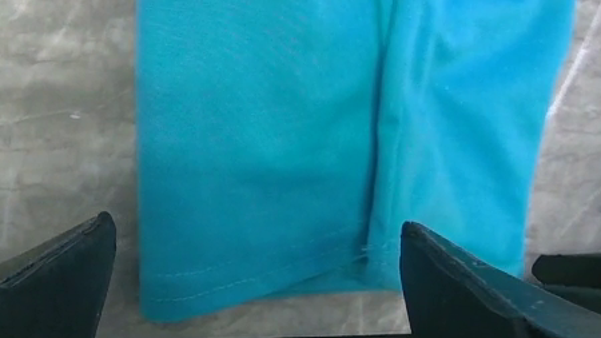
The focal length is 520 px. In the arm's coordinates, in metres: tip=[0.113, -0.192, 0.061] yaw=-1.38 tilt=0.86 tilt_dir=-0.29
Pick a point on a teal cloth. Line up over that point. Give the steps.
Teal cloth: at (355, 8)
Where the gripper would land: (200, 201)
Offset right in the image: about 0.066 m
Offset up in the image: about 0.073 m
Image right, in the arm's axes = (cos(yaw), sin(yaw)) = (cos(-1.38), sin(-1.38)) = (0.190, -0.982)
Image up, in the arm's axes = (-sin(yaw), cos(yaw)) = (0.982, 0.190)
Move = offset right * image right + offset up * image up = 0.066 * (0.190, -0.982) + 0.073 * (0.982, 0.190) = (0.084, -0.051) m
New position = tip + move = (0.113, -0.192) + (0.084, -0.051) = (0.197, -0.243) m
Distance to move = sqrt(0.084^2 + (-0.051)^2) = 0.098 m
Lined up already (within 0.02 m)? 0.098 >= 0.02, so no
